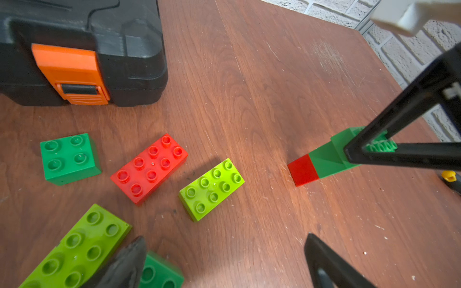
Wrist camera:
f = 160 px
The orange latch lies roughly 166 mm from the fingertips.
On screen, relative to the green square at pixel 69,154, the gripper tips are lower.
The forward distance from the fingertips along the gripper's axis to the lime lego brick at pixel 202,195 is 59 mm.
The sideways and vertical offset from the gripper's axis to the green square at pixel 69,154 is 133 mm to the left and 23 mm up.
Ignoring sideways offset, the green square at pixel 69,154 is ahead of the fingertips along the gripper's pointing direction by 57 mm.
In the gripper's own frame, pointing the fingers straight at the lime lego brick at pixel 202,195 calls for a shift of 24 mm to the left and 22 mm down.
